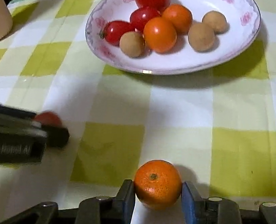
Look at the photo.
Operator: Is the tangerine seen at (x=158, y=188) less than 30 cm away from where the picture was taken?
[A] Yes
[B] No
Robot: [A] Yes
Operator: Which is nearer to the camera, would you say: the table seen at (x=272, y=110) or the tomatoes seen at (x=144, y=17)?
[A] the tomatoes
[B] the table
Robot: [B] the table
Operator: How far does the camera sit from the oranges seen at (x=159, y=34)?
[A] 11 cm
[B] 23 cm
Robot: [B] 23 cm
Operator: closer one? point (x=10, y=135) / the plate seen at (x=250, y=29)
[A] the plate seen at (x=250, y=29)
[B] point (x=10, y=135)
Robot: [B] point (x=10, y=135)
